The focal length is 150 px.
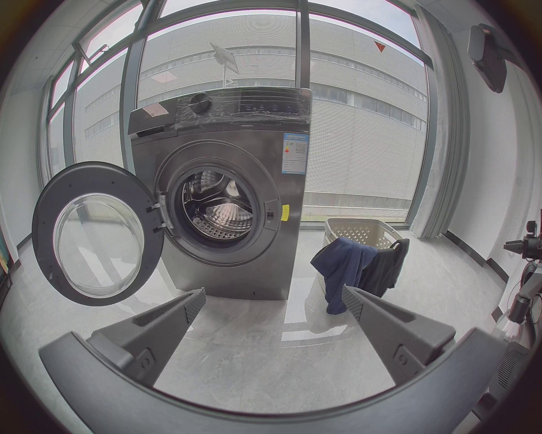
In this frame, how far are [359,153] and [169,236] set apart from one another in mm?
1442

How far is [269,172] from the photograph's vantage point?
15.63 inches

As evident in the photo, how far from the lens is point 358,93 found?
85.9 centimetres

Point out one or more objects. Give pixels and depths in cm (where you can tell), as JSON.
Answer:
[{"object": "machine", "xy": [225, 198]}, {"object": "door", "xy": [95, 231]}, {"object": "basket", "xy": [362, 231], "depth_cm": 75.8}]

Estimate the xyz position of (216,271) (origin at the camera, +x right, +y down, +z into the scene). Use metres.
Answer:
(-0.224, 0.225, 0.565)

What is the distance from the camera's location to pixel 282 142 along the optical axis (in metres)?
0.360

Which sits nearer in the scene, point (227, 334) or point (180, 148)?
point (180, 148)

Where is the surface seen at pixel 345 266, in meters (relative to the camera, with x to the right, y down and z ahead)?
(0.282, 0.185, 0.500)

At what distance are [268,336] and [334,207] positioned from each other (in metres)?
1.160

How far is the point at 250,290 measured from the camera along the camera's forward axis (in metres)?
0.614

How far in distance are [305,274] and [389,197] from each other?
1249 millimetres

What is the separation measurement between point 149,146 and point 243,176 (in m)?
0.327

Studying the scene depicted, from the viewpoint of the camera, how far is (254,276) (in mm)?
571

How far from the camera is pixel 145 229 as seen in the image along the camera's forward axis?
0.392 metres

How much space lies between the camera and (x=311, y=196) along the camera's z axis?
4.128 ft

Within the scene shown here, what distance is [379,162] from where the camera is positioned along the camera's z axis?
111.8cm

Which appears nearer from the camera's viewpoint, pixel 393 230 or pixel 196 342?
pixel 196 342
